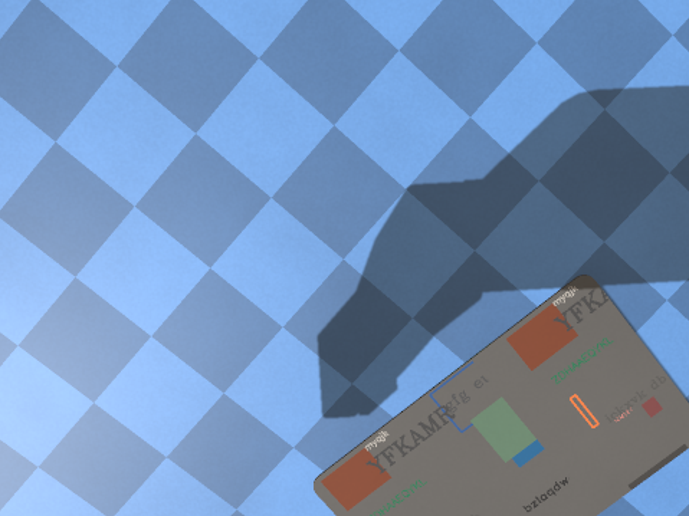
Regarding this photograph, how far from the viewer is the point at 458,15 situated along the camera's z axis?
182 millimetres

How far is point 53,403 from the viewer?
200mm

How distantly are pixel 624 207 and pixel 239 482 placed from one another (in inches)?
4.51

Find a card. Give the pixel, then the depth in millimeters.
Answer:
(511,452), 203 millimeters

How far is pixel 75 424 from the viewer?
0.201 metres

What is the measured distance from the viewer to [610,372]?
198mm

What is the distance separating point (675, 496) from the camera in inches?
8.12

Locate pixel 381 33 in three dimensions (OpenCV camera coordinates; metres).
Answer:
(0.008, -0.049, 0.183)

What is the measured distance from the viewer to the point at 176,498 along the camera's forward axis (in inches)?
8.09

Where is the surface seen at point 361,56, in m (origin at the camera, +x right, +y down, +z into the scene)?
(0.004, -0.044, 0.184)

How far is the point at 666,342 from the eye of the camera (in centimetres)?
19.8

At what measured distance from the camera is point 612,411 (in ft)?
0.658
